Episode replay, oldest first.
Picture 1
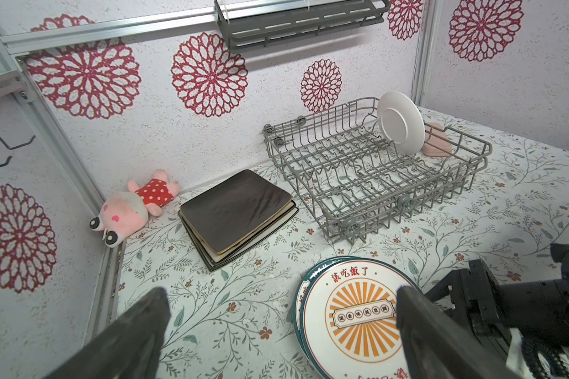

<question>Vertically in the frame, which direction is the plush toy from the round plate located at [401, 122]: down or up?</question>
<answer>Down.</answer>
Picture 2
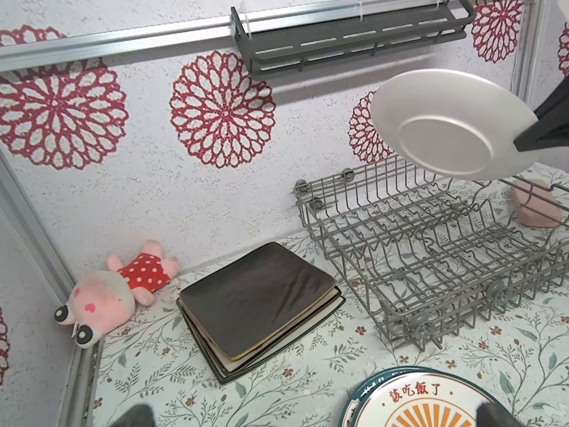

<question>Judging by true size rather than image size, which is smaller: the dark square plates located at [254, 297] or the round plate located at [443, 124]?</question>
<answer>The round plate.</answer>
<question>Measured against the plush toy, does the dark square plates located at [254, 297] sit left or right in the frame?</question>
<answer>Right.</answer>
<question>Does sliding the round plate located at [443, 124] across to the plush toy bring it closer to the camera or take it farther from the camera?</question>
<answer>Farther.</answer>
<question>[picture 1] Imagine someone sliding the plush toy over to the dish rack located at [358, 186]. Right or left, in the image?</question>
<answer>Right.</answer>
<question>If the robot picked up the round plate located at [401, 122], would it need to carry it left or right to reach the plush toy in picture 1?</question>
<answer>Left.</answer>
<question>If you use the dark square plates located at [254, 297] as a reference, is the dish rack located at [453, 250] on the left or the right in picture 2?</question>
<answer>Right.</answer>
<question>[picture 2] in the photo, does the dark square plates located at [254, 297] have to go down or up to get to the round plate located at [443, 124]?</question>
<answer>Up.</answer>
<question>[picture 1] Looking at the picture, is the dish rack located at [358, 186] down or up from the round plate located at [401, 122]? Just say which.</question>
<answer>Down.</answer>
